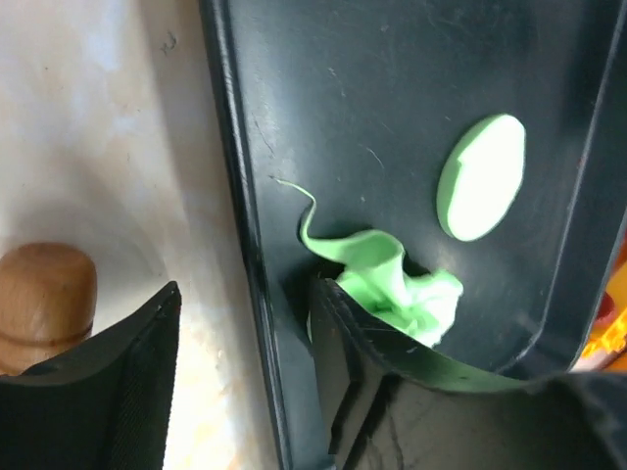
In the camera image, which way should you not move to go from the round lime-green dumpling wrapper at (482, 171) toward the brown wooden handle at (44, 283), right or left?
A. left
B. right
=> B
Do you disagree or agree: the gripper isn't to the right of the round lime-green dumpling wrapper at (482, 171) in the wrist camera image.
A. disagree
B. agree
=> B
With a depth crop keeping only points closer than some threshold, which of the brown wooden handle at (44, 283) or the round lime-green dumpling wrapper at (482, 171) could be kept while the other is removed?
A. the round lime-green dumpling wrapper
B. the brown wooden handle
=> B
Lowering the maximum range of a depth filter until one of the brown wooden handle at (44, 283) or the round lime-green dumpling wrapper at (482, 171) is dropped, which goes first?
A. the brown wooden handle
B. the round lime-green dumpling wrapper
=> B
